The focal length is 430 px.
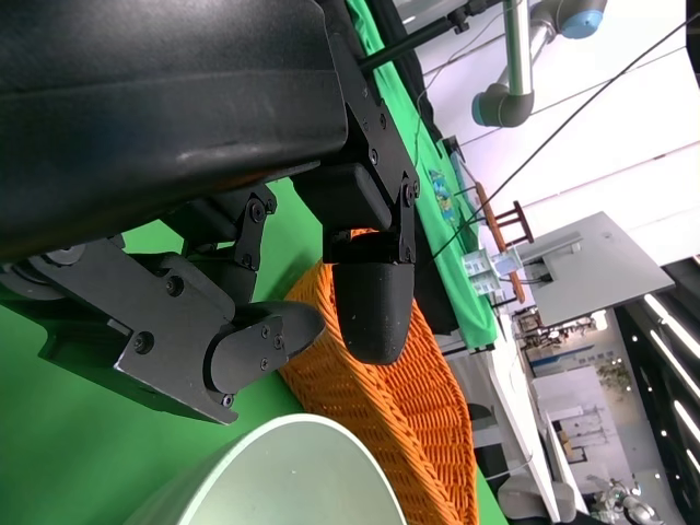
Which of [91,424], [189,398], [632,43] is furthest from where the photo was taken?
[632,43]

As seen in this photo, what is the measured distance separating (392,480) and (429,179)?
72.2 cm

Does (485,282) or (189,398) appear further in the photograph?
(485,282)

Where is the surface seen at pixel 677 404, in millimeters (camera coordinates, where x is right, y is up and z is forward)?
(3800, -1666, 5016)

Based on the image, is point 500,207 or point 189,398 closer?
point 189,398

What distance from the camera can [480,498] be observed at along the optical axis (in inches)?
28.45

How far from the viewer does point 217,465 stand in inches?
5.65

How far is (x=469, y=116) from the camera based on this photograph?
5.902 ft

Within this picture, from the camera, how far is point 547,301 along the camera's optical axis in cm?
130.2

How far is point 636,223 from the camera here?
6.244ft

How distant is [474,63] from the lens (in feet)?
5.48

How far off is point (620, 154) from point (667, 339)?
14.344 feet

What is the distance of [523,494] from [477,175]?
132.5 centimetres

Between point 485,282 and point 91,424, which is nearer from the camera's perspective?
point 91,424

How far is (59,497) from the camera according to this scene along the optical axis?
18.5 centimetres

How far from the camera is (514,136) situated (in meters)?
1.84

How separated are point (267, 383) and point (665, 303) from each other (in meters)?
5.91

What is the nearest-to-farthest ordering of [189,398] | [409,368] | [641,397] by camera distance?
[189,398]
[409,368]
[641,397]

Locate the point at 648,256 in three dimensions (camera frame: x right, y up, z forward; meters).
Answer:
(0.852, 0.021, 1.241)

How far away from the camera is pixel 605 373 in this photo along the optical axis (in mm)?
5276

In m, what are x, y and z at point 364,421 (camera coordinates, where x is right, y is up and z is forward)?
(0.006, -0.120, 0.326)

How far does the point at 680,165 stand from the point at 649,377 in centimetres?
446.7

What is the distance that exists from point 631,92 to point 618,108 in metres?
0.07
